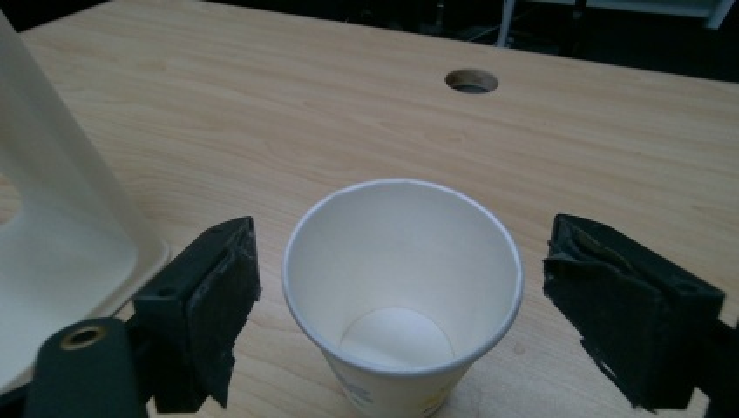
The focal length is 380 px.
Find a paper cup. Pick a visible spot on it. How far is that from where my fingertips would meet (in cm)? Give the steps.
Where the fingertips would meet: pixel (398, 230), depth ≈ 11.2 cm
Paper cup: pixel (403, 272), depth ≈ 16.7 cm
Forward = object depth - fingertip depth = 16.7 - 11.2 = 5.5 cm
Right of the fingertips ≈ 0.6 cm
Down from the fingertips ≈ 2.2 cm
Distance = √(forward² + right² + down²) = √(5.5² + 0.6² + 2.2²) = 6.0 cm
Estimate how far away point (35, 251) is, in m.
0.210
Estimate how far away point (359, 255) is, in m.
0.155
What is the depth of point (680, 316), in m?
0.061
